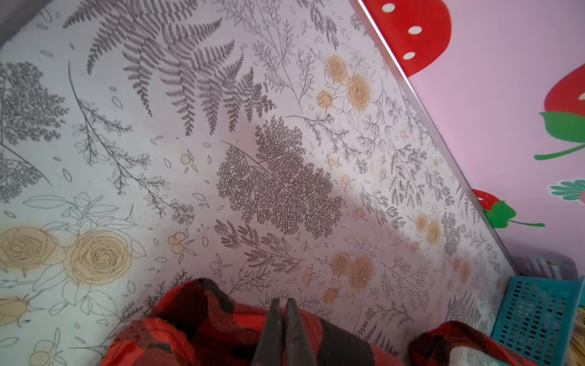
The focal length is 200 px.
[request] Looking at this photo, what's the depth of the point at (427, 332) in cm? Digits only.
[reply] 33.8
[request] What's nearer the camera in this picture, the point at (82, 123) or the point at (447, 305)?
[reply] point at (82, 123)
[request] Estimate how far from the lens the point at (255, 271) is. I need it in cm. Digits only.
[reply] 20.7
[request] Which object has the greater depth, the point at (279, 274) or the point at (143, 57)?
[reply] point at (279, 274)
[request] How far apart, point to point, are the point at (82, 123) and the point at (143, 57) in cm? Digits only.
[reply] 6.3
